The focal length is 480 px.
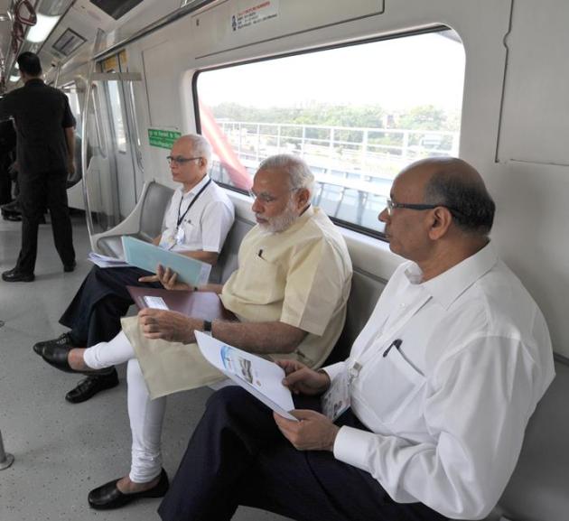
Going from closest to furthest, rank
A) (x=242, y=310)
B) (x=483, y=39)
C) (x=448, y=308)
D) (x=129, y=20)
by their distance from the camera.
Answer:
(x=448, y=308) → (x=483, y=39) → (x=242, y=310) → (x=129, y=20)

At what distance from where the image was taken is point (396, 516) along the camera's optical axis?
1.22 meters

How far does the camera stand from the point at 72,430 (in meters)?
2.36

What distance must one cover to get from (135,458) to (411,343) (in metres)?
1.22

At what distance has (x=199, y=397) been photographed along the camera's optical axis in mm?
2635

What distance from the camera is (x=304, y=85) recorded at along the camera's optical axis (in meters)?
2.83

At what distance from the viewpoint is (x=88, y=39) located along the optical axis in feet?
17.6

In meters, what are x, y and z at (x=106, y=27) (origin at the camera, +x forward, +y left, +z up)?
(4.34, 1.62, 2.12)

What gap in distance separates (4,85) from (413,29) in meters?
10.6

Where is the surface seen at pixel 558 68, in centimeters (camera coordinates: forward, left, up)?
(128, -74, 52)

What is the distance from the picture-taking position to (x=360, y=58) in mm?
2281

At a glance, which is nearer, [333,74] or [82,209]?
[333,74]

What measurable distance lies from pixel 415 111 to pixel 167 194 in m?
2.52

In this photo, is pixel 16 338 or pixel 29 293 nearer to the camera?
pixel 16 338

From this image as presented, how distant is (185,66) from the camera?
3586 millimetres

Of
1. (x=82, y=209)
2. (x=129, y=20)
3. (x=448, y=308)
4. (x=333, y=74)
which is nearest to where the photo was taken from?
(x=448, y=308)

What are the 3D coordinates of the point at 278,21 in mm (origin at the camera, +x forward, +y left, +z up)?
(2398, 29, 1203)

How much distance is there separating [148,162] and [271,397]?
13.3 feet

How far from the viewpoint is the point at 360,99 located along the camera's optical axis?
7.89ft

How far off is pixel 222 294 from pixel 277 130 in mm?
1559

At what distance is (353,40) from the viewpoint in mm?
2074

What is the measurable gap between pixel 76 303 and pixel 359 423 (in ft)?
6.59

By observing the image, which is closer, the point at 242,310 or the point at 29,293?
the point at 242,310
